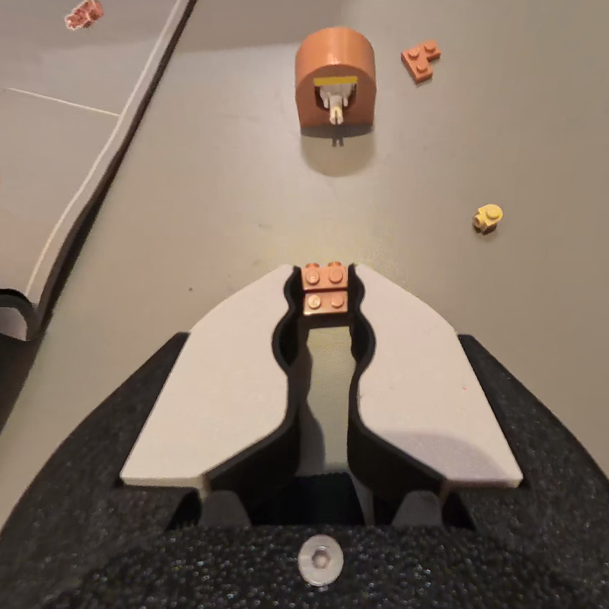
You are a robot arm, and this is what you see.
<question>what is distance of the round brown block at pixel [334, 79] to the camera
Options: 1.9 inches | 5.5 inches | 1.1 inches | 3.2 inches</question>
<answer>5.5 inches</answer>
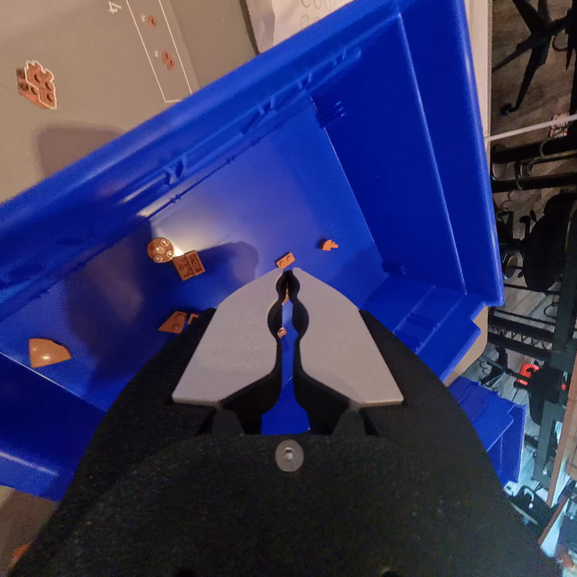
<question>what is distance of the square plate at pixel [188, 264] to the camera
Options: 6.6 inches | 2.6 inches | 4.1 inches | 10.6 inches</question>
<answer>6.6 inches</answer>
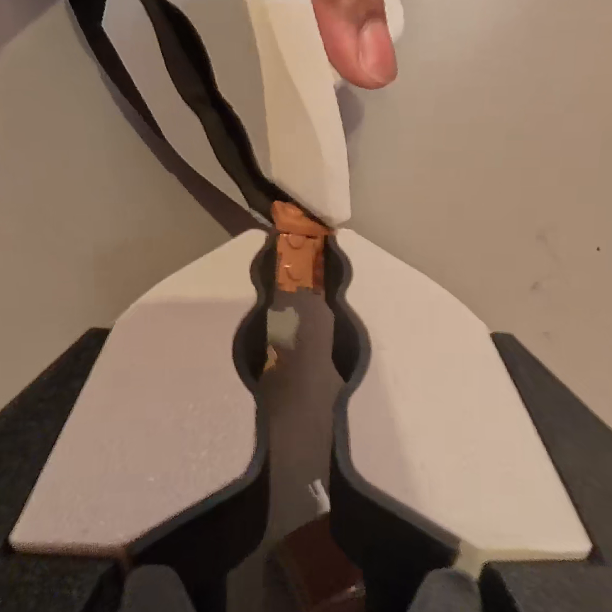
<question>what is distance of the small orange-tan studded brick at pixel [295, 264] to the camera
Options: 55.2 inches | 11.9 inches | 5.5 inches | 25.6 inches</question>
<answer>5.5 inches</answer>
